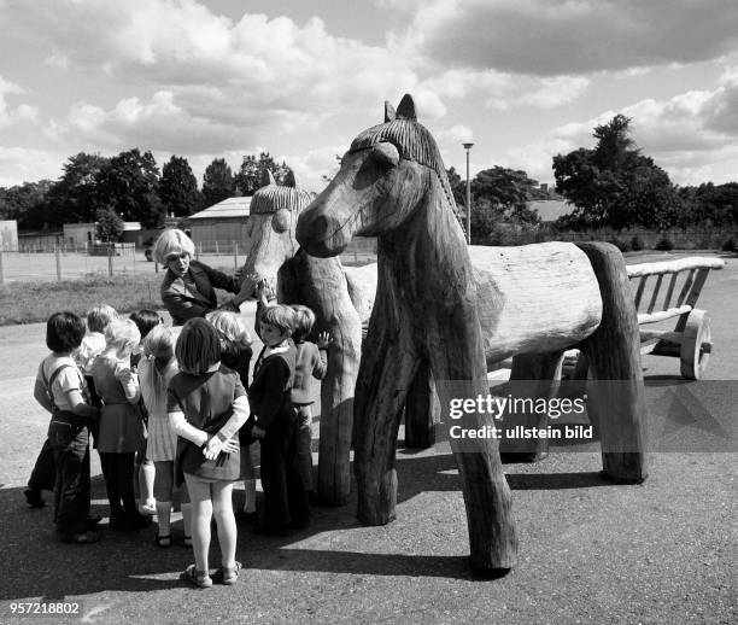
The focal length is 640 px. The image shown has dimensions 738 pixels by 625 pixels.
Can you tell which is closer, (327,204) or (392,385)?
(327,204)

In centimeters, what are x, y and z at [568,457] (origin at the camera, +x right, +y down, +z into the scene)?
(147, 107, 469)

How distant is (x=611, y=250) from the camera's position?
414 cm

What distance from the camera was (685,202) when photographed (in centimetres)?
4488

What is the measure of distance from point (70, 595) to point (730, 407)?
213 inches

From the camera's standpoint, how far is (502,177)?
63469 mm

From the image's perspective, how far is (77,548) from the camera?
3371 millimetres

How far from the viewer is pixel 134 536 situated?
3.51m

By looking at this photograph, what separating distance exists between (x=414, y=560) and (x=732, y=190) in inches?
2563

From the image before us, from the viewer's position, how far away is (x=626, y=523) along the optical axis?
354cm

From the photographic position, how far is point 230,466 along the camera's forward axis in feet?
9.51

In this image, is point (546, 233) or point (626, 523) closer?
point (626, 523)

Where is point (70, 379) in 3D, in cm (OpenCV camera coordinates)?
(-157, 35, 335)

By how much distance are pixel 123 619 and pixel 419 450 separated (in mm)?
2682

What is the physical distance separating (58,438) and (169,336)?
83 cm

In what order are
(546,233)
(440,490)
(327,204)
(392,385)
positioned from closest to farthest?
(327,204) → (392,385) → (440,490) → (546,233)

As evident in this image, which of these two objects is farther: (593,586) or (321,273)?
(321,273)

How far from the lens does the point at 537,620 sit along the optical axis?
2604mm

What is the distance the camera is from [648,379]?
7105 mm

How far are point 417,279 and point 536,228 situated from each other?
4640 cm

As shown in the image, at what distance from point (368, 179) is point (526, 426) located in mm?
2712

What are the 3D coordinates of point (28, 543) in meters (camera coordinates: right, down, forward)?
(-1.84, 1.25, 3.44)

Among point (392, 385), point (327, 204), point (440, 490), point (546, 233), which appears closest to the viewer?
point (327, 204)
